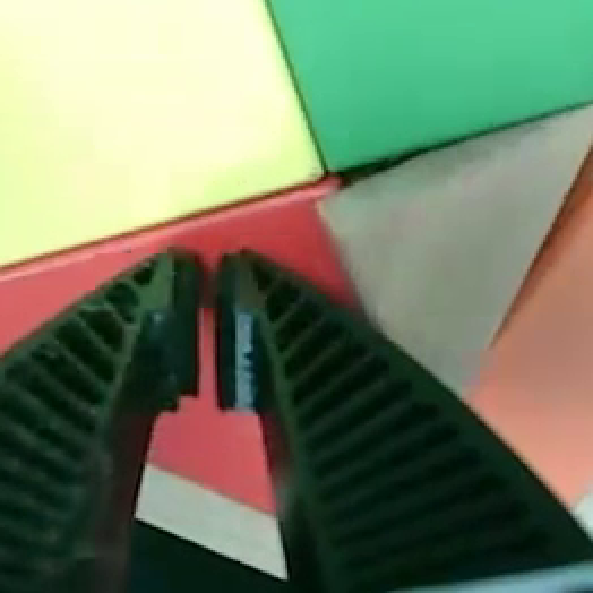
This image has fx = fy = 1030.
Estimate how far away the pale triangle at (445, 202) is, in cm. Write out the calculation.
Actual span ≈ 2.0 cm
Endpoints: (385, 172), (538, 250)
Span in the image = √((538 − 385)² + (250 − 172)²) = 172 px
Depth = focal length × actual span ÷ span in the image = 1030 × 2.0 ÷ 172 = 12.0 cm
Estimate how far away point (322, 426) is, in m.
0.098
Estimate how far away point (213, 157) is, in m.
0.122
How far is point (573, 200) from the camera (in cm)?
12.3
